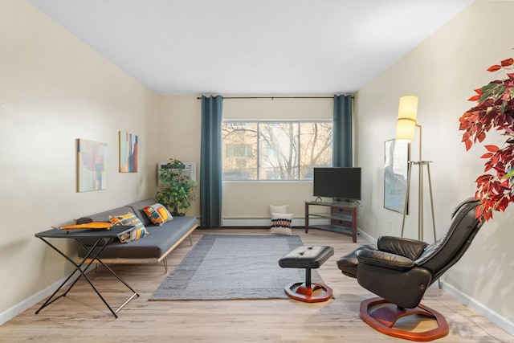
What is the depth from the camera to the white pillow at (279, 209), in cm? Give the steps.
Opposite edges: (269, 209), (287, 208)
True size parallel to the image plane ≈ 36.9 cm
Size in pixels = √((287 − 269)² + (209 − 208)²) = 18 px
Focal length ≈ 290 px
Distance from the camera = focal length × true size / size in pixels = 290 × 36.9 / 18 = 594.5 cm
